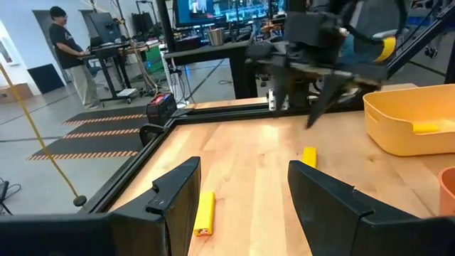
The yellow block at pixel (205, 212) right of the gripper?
no
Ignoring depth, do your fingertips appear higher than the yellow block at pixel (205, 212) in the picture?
yes
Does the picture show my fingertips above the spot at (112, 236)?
yes
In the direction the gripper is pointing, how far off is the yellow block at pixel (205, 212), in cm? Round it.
18
